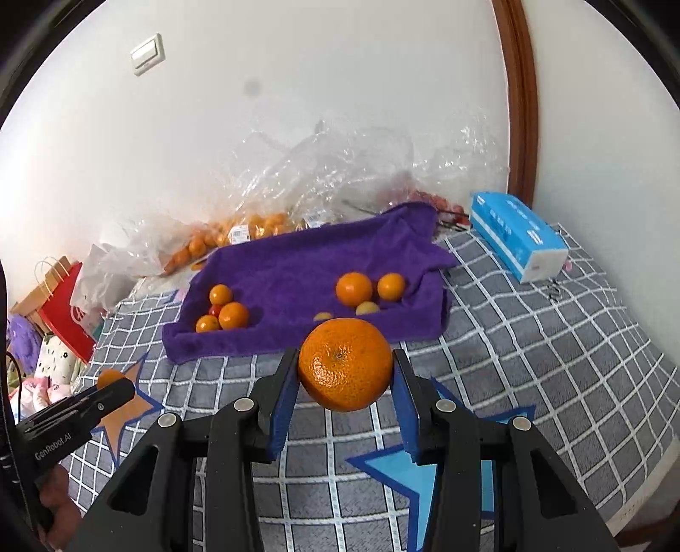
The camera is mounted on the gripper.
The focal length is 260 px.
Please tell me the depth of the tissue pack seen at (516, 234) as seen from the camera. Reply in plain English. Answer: 28cm or so.
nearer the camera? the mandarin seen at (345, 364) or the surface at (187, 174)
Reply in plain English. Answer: The mandarin seen at (345, 364) is in front.
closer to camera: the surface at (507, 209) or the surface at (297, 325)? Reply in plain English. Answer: the surface at (297, 325)
